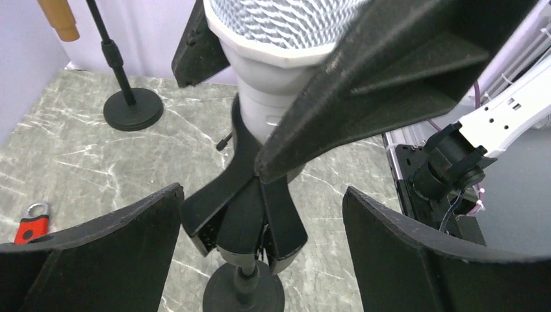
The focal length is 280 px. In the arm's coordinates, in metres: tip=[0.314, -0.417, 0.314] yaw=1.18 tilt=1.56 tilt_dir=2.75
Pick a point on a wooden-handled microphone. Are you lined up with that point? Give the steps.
Wooden-handled microphone: pixel (62, 22)
Where the gripper would land if lowered vertically: (263, 190)
Offset right in the image ≈ -0.275 m
Offset up in the image ≈ 0.289 m
Image right, in the arm's axes = (cos(yaw), sin(yaw)) = (cos(1.18), sin(1.18)) = (0.381, 0.925)
Image up, in the arm's axes = (-sin(yaw), cos(yaw)) = (-0.925, 0.381)
Move = offset right × image right + offset up × image up = -0.275 × (0.381, 0.925) + 0.289 × (-0.925, 0.381) = (-0.372, -0.144) m
Goal = tip + move = (0.314, -0.417) + (-0.372, -0.144) = (-0.058, -0.561) m
Length of the move = √((-0.372)² + (-0.144)²) = 0.399 m
Lined up (within 0.02 m)? 0.399 ≥ 0.02, so no
